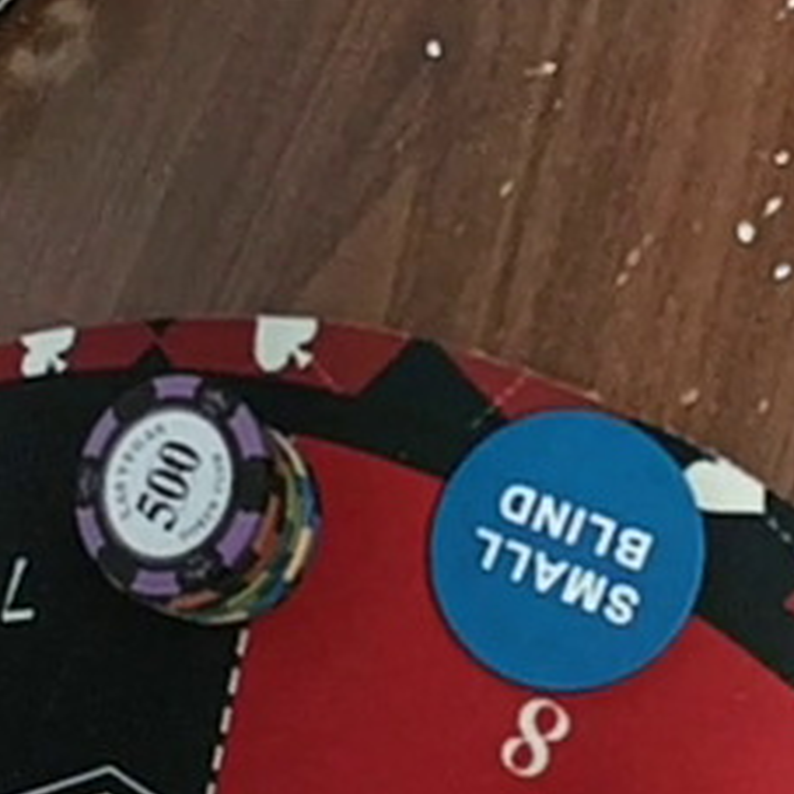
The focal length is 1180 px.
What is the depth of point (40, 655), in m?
0.232
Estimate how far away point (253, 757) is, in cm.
21.4
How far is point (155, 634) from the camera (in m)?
0.225
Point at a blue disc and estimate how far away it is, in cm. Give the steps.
Pixel: (564, 543)
Endpoints: (568, 414), (568, 690)
Apparent size = 690 - 414 = 276 px
Actual size ≈ 4.8 cm
Distance from the camera = focal length * actual size / apparent size = 1180 * 4.8 / 276 = 20.5 cm
